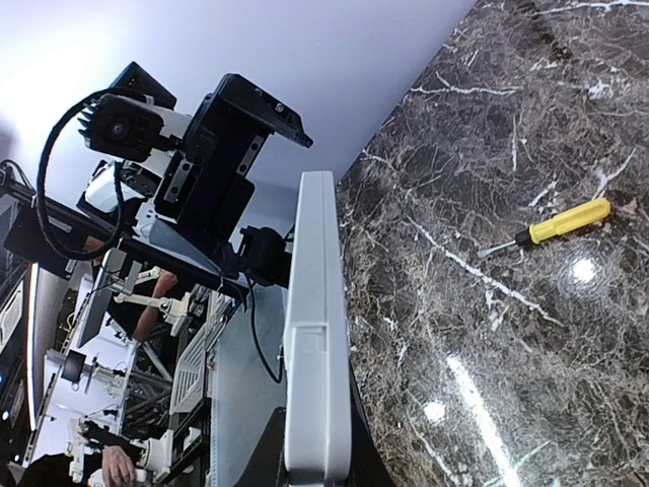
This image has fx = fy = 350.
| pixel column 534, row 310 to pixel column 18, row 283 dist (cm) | 525.0 |
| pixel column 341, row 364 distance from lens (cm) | 7.4 |
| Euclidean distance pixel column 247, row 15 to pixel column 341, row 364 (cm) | 67.9 |
